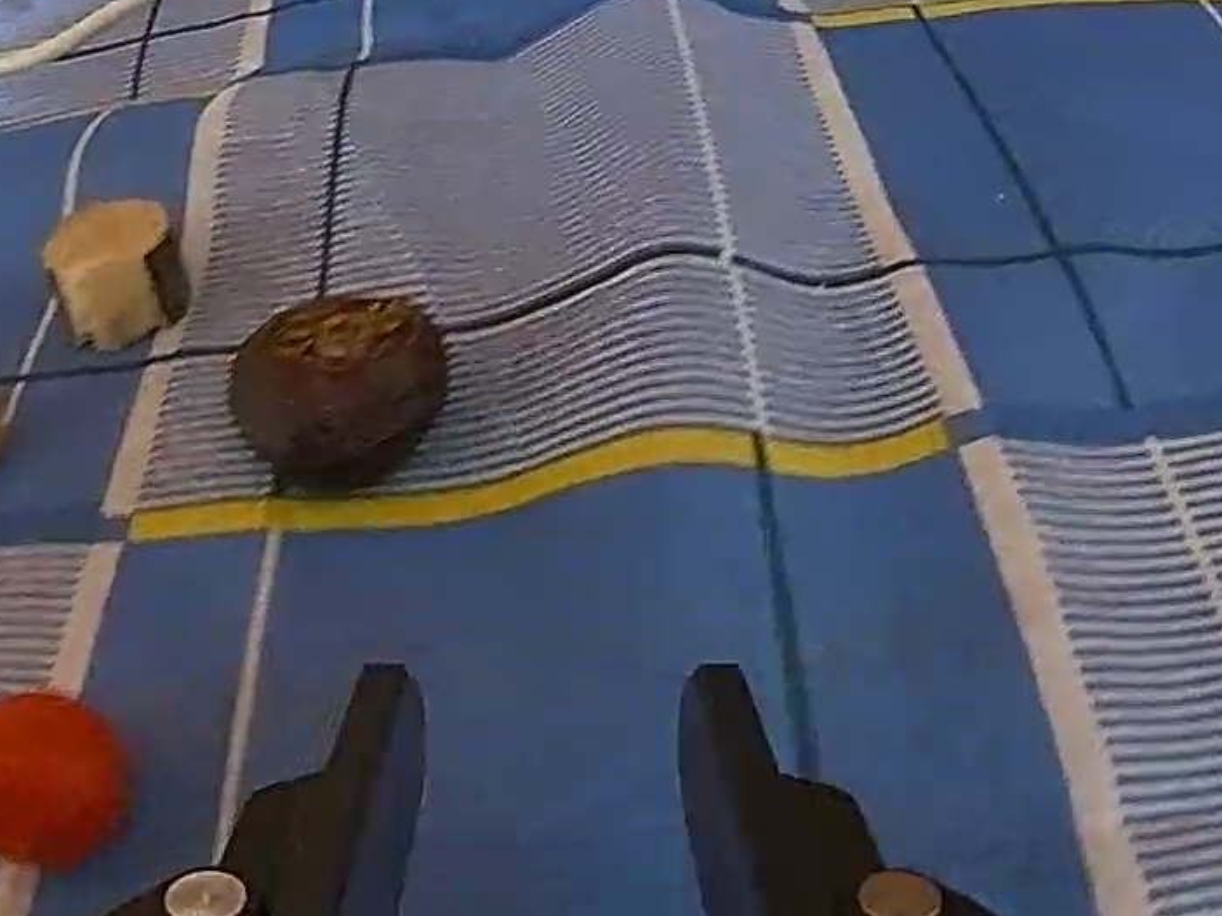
> Which side of the photo is the red fruit @ 44,779 not on, right or left?
right
> Is the x-value of the dark fruit @ 334,391 larger than that of the red fruit @ 44,779 in the image?
yes
